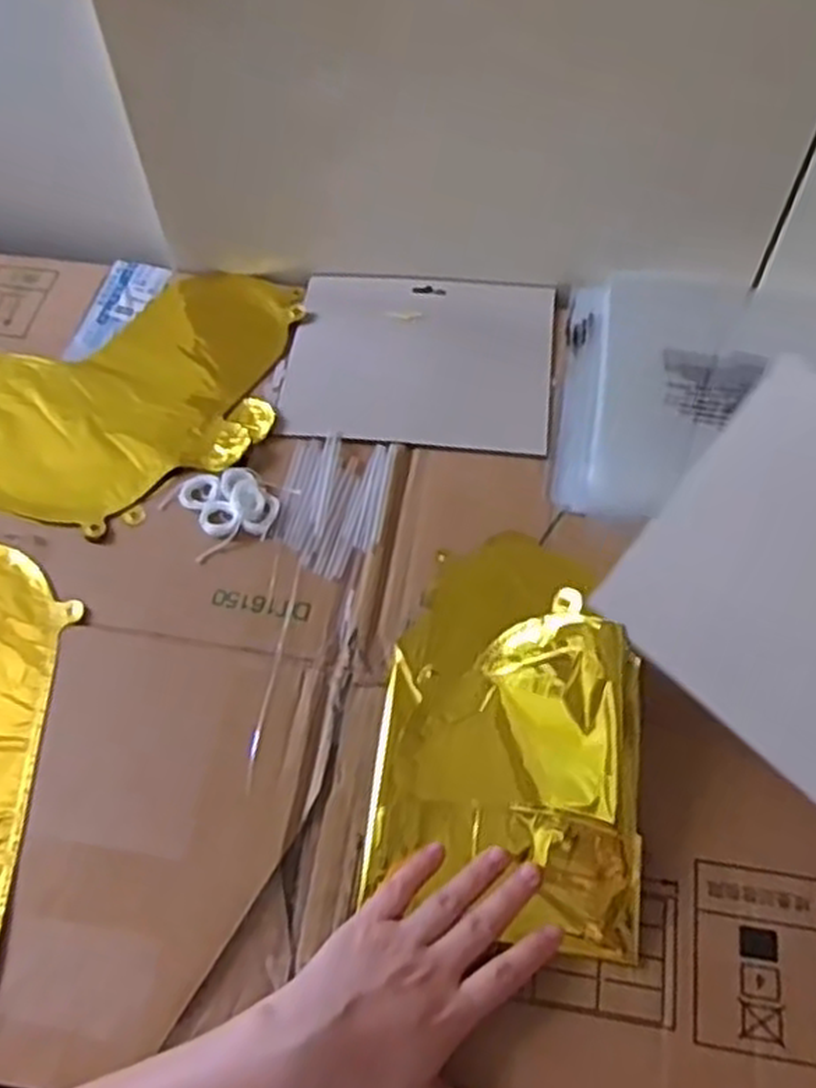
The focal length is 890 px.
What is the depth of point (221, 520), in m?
0.592
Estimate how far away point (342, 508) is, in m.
0.598
